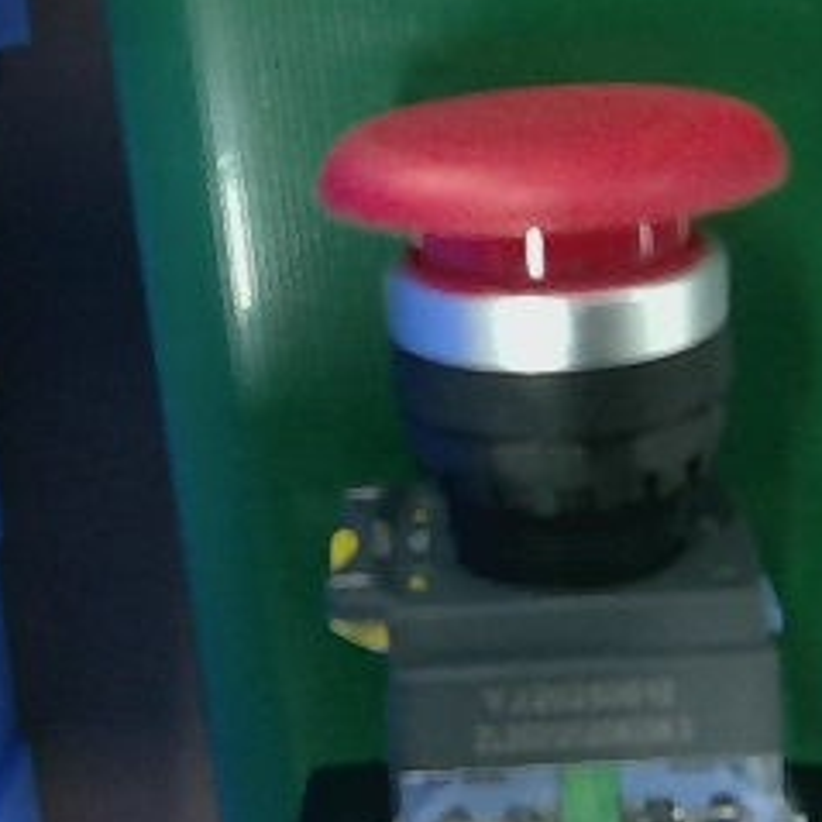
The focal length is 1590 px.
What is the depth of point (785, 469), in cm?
16.1
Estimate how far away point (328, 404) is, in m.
0.16
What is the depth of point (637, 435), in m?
0.13
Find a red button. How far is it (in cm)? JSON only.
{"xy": [562, 187], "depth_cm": 12.7}
